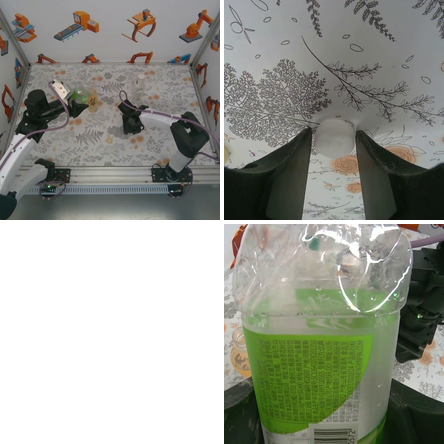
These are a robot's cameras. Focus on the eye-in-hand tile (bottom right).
<question>Can you tell how far point (304, 287) is from the camera?
A) 9 centimetres
B) 6 centimetres
C) 13 centimetres</question>
<answer>B</answer>
<question>camera to point (285, 420) distance pls
A) 14 centimetres
B) 7 centimetres</question>
<answer>B</answer>
<question>Estimate the distance between the camera and the held bottle at (317, 369). A rough figure will do.</question>
<answer>7 centimetres</answer>
